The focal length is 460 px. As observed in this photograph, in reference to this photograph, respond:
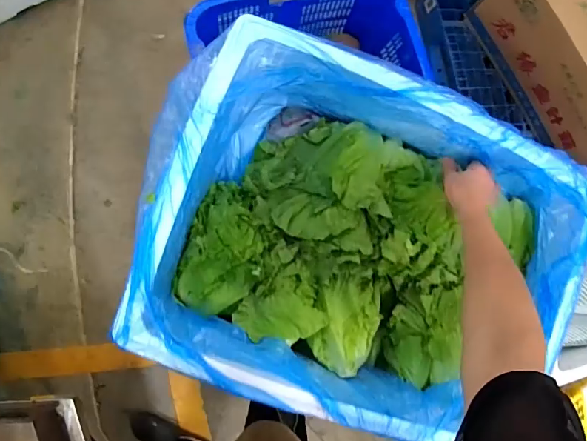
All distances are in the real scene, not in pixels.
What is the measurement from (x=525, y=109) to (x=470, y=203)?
0.743 metres

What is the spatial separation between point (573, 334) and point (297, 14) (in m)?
1.001

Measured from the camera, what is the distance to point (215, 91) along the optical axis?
0.536 meters

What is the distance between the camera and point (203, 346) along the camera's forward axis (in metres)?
0.546

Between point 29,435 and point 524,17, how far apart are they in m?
1.308

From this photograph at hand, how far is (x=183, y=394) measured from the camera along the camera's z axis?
120.7 cm

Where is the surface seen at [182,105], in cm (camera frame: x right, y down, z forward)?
(-13.4, -13.9, 52.5)

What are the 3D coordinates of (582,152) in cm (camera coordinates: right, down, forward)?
(72.6, -17.9, 97.3)

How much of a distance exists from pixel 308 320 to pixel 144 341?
24.9cm

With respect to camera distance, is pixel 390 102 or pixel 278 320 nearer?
pixel 390 102

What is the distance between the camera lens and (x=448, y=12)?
1.133m

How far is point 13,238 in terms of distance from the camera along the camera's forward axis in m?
1.144

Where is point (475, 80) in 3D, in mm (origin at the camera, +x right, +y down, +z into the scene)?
(491, -385, 1132)

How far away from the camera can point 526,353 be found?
34.7cm

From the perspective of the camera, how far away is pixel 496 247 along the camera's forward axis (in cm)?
47.9

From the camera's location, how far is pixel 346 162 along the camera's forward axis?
662 mm

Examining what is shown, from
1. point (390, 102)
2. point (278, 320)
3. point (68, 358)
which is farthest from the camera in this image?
point (68, 358)

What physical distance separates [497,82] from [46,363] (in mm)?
1514

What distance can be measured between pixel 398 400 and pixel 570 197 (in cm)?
40.3

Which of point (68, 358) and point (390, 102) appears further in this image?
point (68, 358)

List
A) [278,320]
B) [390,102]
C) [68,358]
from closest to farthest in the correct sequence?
[390,102] → [278,320] → [68,358]

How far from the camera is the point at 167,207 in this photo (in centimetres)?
52.5
